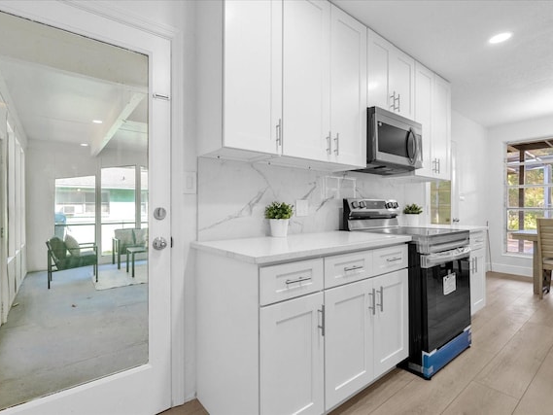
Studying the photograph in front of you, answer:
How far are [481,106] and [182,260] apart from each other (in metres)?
4.55

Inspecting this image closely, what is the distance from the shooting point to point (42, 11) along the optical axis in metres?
1.31

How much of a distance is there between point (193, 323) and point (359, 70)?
2.05 m

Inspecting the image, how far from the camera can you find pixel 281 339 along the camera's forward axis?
1355 mm

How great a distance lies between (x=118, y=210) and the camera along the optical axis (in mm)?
1583

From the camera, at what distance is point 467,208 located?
194 inches

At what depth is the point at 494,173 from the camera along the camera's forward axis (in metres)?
5.41

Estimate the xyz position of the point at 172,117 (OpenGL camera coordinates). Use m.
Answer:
(-0.58, 0.50, -1.68)

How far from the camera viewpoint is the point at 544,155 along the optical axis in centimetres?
509

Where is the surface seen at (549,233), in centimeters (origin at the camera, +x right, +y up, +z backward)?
(326, -31, -379)

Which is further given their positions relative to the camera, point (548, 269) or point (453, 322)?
point (548, 269)

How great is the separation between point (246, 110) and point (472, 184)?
484 centimetres

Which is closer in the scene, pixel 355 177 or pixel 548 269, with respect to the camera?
pixel 355 177

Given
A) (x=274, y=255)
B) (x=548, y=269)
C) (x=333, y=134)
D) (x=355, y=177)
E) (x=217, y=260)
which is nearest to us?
(x=274, y=255)

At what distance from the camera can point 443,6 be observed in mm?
2145

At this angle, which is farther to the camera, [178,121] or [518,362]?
[518,362]

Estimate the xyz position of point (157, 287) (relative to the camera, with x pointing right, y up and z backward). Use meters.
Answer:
(-0.64, -0.43, -1.63)

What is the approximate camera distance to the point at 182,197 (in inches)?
67.6

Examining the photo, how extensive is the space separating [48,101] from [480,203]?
6039 mm

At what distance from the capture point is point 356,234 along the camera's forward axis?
87.8 inches

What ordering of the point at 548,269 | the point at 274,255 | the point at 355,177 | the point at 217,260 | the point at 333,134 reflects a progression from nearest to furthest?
the point at 274,255, the point at 217,260, the point at 333,134, the point at 355,177, the point at 548,269

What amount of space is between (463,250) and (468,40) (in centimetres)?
173

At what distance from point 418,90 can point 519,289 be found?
317 cm
